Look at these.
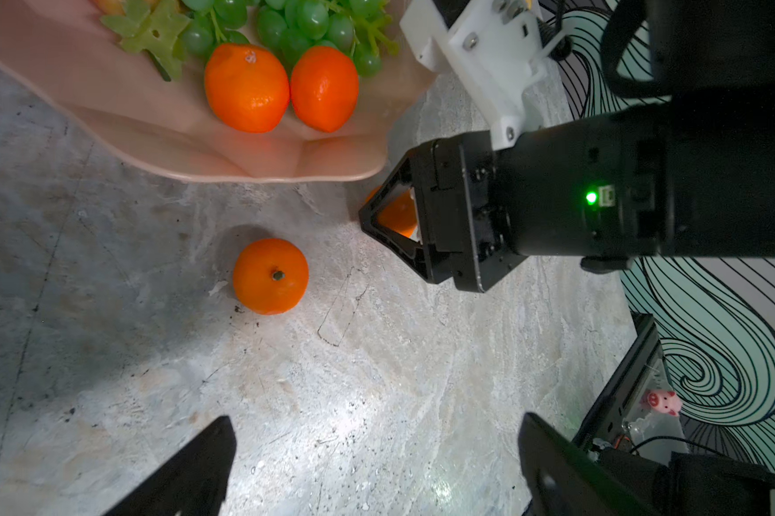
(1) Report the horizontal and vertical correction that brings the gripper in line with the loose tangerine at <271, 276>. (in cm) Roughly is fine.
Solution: left: 6 cm; up: 1 cm
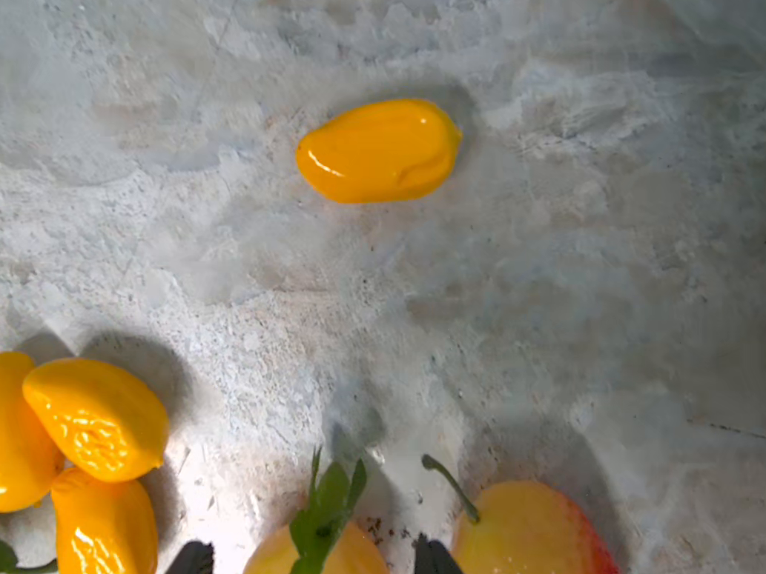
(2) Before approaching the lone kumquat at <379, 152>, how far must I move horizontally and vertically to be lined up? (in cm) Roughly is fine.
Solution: right: 2 cm; up: 6 cm
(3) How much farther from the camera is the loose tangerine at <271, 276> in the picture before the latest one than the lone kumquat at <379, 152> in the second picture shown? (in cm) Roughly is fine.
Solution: 5 cm
